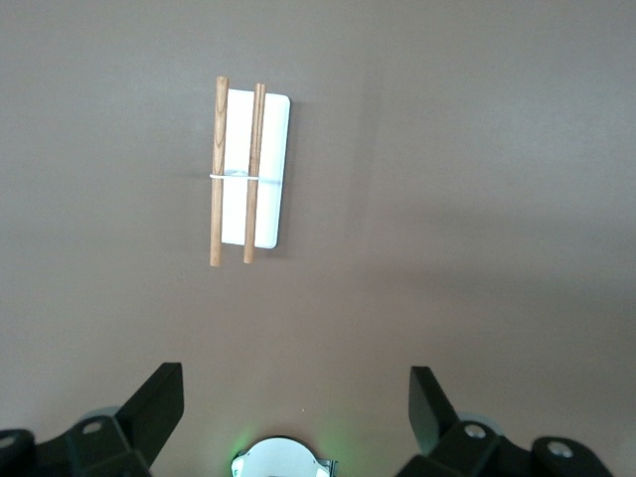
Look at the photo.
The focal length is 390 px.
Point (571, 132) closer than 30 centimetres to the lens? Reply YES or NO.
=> NO.
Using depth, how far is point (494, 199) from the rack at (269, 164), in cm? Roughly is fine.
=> 36 centimetres.
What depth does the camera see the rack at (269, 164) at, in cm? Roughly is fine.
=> 60 centimetres.
